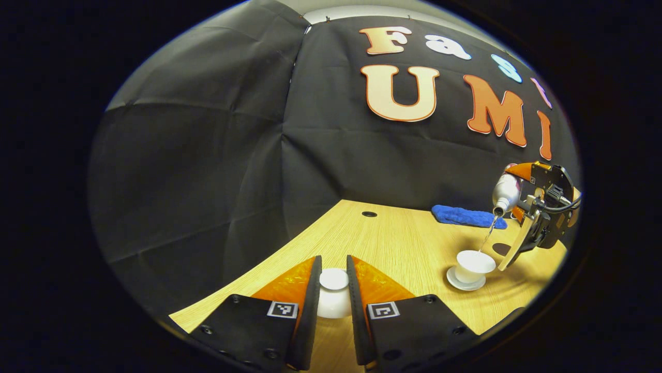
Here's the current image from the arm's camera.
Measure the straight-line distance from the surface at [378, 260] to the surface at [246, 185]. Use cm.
roughly 46.7cm
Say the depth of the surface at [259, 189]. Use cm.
roughly 57.7cm
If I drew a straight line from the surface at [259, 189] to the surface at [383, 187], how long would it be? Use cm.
roughly 51.4cm
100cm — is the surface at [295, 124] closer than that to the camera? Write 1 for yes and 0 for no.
1
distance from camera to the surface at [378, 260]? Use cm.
roughly 30.9cm
